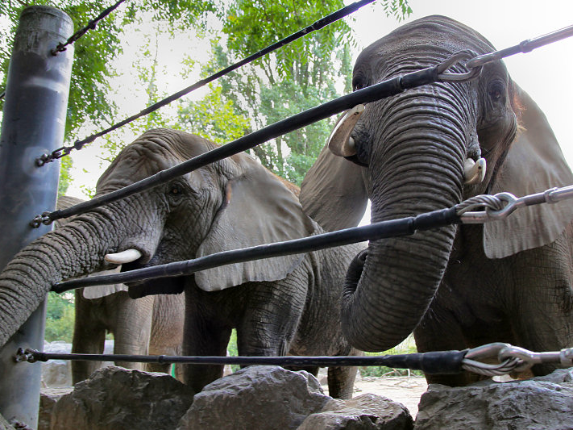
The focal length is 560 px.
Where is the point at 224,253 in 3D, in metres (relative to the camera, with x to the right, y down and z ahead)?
(-0.14, 0.09, 1.30)

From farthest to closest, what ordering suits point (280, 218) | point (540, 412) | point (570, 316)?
point (280, 218), point (570, 316), point (540, 412)

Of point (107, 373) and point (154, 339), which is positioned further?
point (154, 339)

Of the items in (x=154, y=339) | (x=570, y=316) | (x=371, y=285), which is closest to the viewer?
(x=371, y=285)

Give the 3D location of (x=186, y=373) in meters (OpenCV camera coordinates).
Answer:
(-0.53, 0.84, 2.99)

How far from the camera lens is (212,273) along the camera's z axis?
9.11 ft

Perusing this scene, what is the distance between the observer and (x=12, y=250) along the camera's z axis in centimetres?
203

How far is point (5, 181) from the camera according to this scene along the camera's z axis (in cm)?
201

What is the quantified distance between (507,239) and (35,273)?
1666 mm

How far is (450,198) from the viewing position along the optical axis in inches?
66.2

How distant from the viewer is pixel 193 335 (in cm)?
321

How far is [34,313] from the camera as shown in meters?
2.01

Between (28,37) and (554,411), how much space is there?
215 cm

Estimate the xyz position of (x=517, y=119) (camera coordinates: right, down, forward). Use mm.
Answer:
(1005, -413, 2428)

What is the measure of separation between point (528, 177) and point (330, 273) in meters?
1.79

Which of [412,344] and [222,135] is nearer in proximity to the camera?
[222,135]

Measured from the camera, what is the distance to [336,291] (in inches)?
150

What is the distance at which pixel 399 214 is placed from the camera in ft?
5.42

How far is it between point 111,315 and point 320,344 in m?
2.12

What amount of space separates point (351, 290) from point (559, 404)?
2.85 feet

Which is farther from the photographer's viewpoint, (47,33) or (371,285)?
(47,33)

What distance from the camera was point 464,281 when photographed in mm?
2287

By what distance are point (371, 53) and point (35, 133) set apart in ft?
4.39
